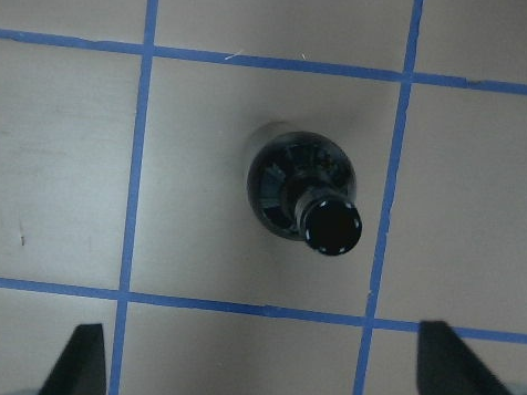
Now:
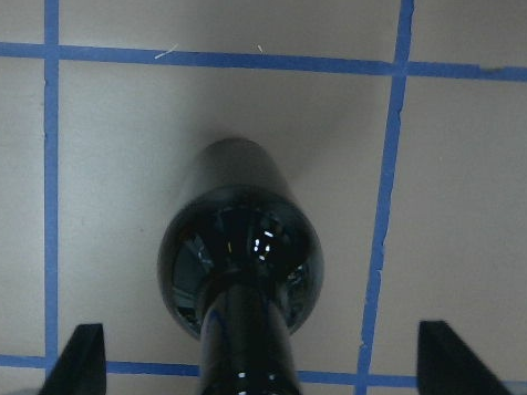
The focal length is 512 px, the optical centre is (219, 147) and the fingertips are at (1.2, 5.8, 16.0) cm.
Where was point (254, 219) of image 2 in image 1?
[313, 151]
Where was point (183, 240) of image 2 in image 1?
[264, 168]
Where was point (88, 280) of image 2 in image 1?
[159, 228]
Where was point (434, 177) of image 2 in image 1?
[430, 162]
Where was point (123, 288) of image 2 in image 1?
[186, 236]
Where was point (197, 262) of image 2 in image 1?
[275, 179]
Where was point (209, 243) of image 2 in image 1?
[283, 167]
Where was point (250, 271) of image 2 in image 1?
[318, 178]
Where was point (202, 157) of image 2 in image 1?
[256, 135]
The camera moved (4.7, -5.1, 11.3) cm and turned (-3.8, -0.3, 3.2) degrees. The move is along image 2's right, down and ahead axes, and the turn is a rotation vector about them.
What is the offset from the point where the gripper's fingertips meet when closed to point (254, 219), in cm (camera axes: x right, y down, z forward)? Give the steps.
In image 1: (313, 151)
Lens distortion: small
With the camera's turn undone = (313, 151) rotated by (3.8, 0.3, -3.2) degrees = (315, 112)
Parallax in y = 112 − 219 = -107 px
Pixels from centre = 112 − 147 = -35 px
Depth = (focal length × move down − pixels from centre × move ahead) ÷ parallax = (512 × (-5.1) − (-35) × 11.3) ÷ (-107) = (-2611.2 − (-395.5)) ÷ (-107) = -2215.7 ÷ (-107) = 20.7 cm
Right of the camera = (x − centre x) × depth ÷ focal length = (254 − 219) × 20.7 ÷ 512 = 1.4 cm
Down from the camera = (y − centre y) × depth ÷ focal length = (219 − 147) × 20.7 ÷ 512 = 2.9 cm
From the fingertips = (right, down, depth) − fingertips = (1.4, 2.9, 20.7) − (1.2, 5.8, 16.0) = (0.2, -2.9, 4.7) cm
If I closed now, would that point be between the fingertips? no
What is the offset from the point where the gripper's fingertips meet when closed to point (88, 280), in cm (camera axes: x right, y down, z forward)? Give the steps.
In image 1: (159, 228)
Lens distortion: small
With the camera's turn undone = (159, 228) rotated by (3.8, 0.3, -3.2) degrees = (166, 197)
Parallax in y = 197 − 280 = -83 px
Pixels from centre = 197 − 147 = 50 px
Depth = (focal length × move down − pixels from centre × move ahead) ÷ parallax = (512 × (-5.1) − 50 × 11.3) ÷ (-83) = (-2611.2 − 565) ÷ (-83) = -3176.2 ÷ (-83) = 38.3 cm
Right of the camera = (x − centre x) × depth ÷ focal length = (88 − 219) × 38.3 ÷ 512 = -9.8 cm
Down from the camera = (y − centre y) × depth ÷ focal length = (280 − 147) × 38.3 ÷ 512 = 9.9 cm
From the fingertips = (right, down, depth) − fingertips = (-9.8, 9.9, 38.3) − (1.2, 5.8, 16.0) = (-11.0, 4.1, 22.3) cm
If I closed now, would that point be between the fingertips? no
